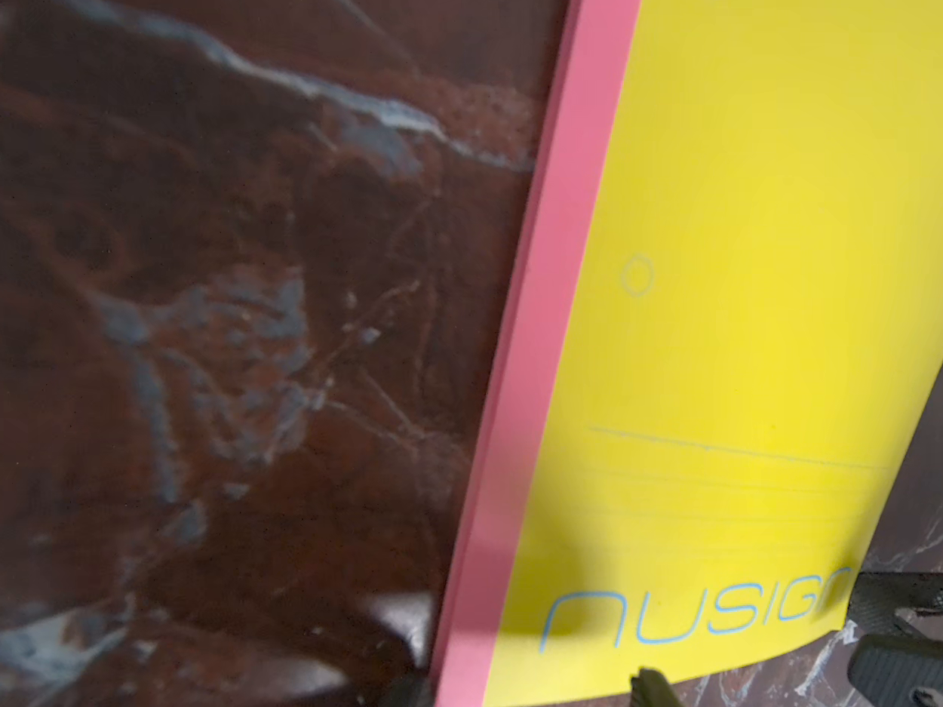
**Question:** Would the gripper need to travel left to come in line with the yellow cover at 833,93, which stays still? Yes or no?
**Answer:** no

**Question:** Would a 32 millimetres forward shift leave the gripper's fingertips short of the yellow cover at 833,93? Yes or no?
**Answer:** yes

